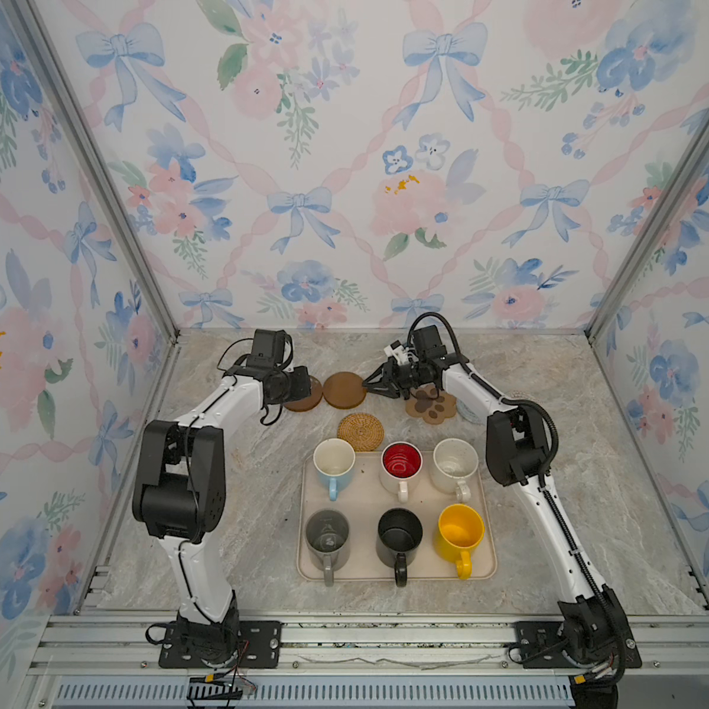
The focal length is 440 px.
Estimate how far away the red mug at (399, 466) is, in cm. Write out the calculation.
True size ≈ 10.4 cm
Edges: (388, 489), (410, 442)
Size in the image = √((410 − 388)² + (489 − 442)²) = 52 px
Depth = focal length × true size ÷ size in the image = 440 × 10.4 ÷ 52 = 88.0 cm
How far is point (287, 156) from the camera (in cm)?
89.9
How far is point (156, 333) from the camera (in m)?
1.210
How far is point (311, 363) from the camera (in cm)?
115.7
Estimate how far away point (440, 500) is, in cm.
91.4
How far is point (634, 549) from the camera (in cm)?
86.3
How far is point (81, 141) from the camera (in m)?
0.836
